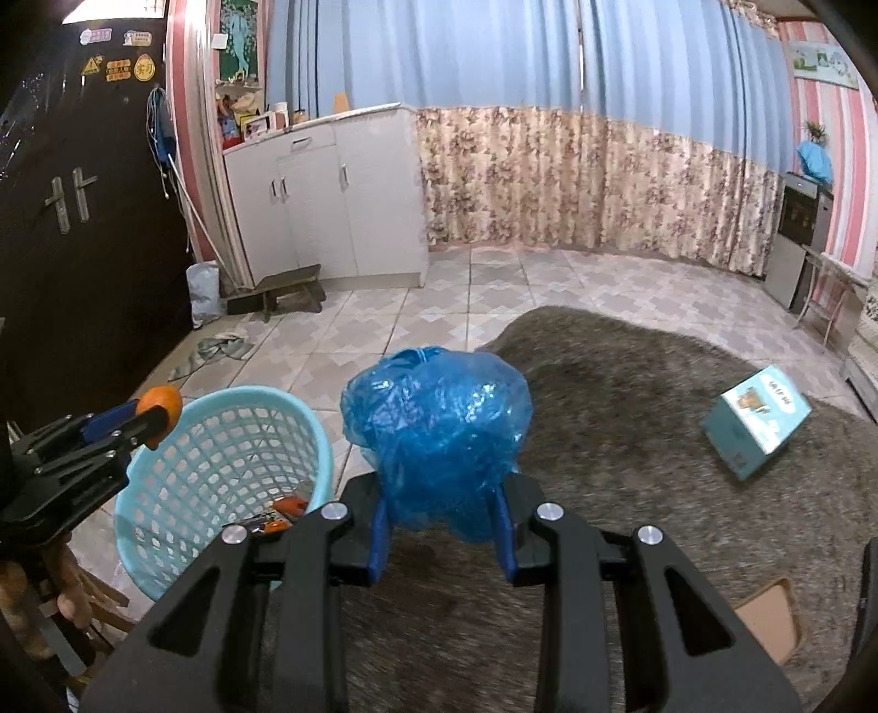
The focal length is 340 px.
Tell which is farther away: the blue plastic bag near (440, 422) or the basket.
I'd go with the basket.
0.03m wide hole, the blue plastic bag near (440, 422) pass or not
No
